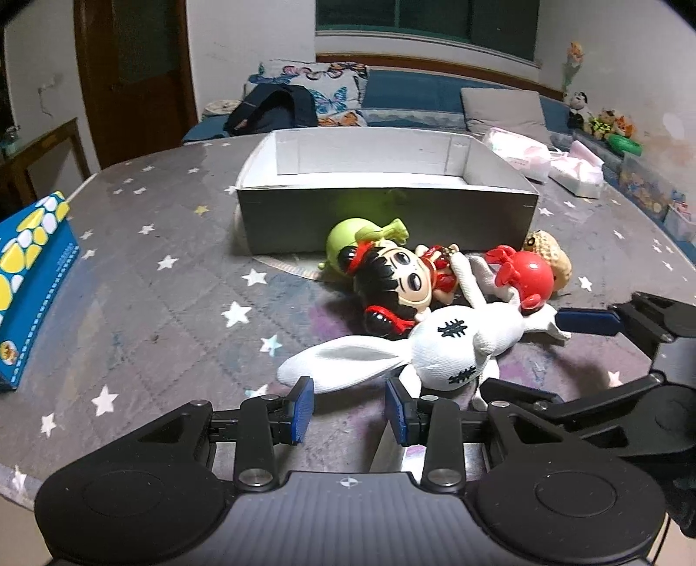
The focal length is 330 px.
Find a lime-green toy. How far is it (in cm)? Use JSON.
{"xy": [353, 230], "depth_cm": 24.7}
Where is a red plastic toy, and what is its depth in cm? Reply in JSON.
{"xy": [527, 272], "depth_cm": 22.6}
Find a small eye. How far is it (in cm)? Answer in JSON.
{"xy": [414, 281], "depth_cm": 21.0}
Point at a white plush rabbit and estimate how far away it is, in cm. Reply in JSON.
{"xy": [453, 348], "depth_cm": 17.4}
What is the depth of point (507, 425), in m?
0.078
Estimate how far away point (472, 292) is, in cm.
21.1
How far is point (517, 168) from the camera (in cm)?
46.0
